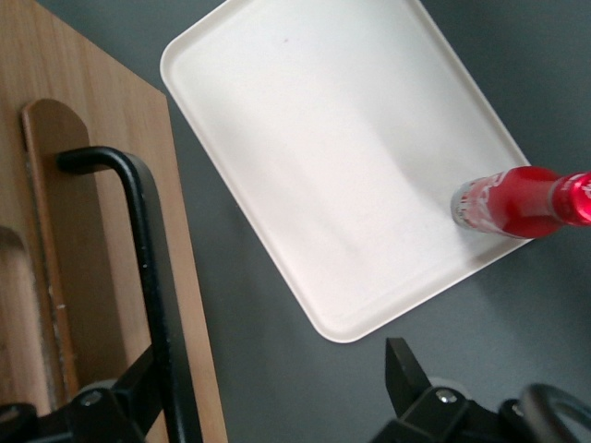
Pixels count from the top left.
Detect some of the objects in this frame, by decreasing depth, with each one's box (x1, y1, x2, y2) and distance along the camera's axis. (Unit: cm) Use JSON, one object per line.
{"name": "white tray", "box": [161, 0, 527, 342], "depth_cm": 38.3}
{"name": "red bottle", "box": [452, 166, 591, 238], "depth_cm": 22.6}

